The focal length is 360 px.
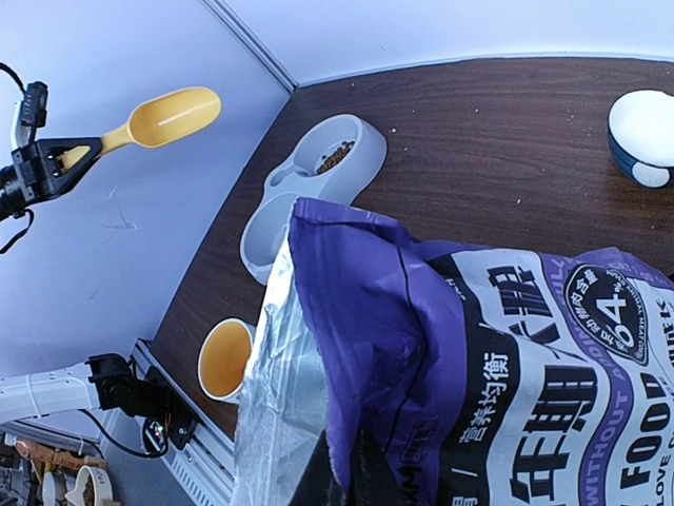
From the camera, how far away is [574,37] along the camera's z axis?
41.0 cm

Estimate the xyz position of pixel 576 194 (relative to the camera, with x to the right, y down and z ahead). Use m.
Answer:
(0.262, -0.062, 0.337)

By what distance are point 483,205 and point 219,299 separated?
447mm

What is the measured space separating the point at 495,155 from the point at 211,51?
661mm

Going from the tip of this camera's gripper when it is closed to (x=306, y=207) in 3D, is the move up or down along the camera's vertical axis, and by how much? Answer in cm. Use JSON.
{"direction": "up", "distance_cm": 7.1}

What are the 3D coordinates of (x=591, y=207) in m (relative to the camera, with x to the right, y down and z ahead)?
(0.271, -0.047, 0.321)

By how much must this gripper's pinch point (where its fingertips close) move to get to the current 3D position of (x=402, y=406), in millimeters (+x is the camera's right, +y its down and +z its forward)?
(16, -10, 3)

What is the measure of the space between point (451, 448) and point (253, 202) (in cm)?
63.1

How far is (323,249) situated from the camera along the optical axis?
0.120 m

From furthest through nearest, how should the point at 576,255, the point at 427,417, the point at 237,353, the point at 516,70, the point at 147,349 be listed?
1. the point at 147,349
2. the point at 516,70
3. the point at 237,353
4. the point at 576,255
5. the point at 427,417

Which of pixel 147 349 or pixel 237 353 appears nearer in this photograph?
pixel 237 353

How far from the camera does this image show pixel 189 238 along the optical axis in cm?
74.8

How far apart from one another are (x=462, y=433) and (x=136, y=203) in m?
0.734

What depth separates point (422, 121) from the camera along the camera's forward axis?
0.524 metres

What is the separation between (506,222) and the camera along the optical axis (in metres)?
0.373

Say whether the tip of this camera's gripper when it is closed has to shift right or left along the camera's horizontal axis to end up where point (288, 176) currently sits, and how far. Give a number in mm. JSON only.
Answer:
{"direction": "left", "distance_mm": 87}

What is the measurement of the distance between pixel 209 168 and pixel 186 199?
8.9 cm

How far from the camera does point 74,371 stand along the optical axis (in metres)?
0.410

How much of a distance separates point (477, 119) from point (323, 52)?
0.429m

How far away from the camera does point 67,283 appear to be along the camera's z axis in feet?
1.831

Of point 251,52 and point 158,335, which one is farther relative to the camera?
point 251,52

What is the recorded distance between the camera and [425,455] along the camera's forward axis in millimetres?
93

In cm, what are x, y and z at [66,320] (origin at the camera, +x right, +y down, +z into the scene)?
(-55.3, 14.1, 56.1)

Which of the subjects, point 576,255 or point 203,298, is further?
point 203,298

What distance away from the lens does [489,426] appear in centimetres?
9.6

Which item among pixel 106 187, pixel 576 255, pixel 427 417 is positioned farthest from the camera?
pixel 106 187

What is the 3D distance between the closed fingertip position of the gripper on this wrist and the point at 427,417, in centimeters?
2.4
